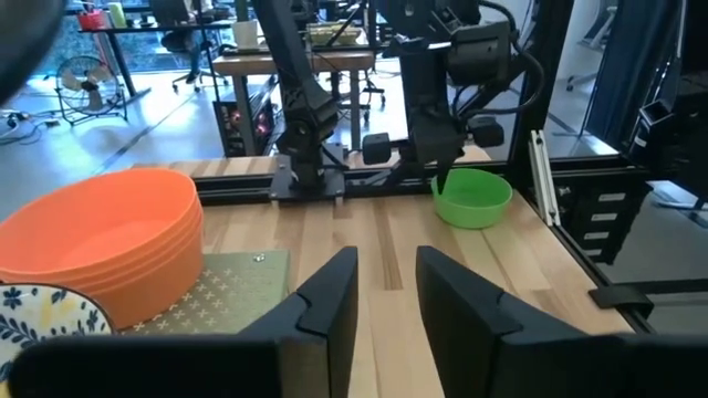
Q1. Say someone nudges the green bowl at (470, 215) straight toward the middle of the picture. Would it slide right or left? Format: JSON
A1. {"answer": "left"}

Q2. To set a cup down as far from the orange bowl at (104, 219) as possible, which side of the image should it go on, right or left? Format: JSON
A2. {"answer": "right"}

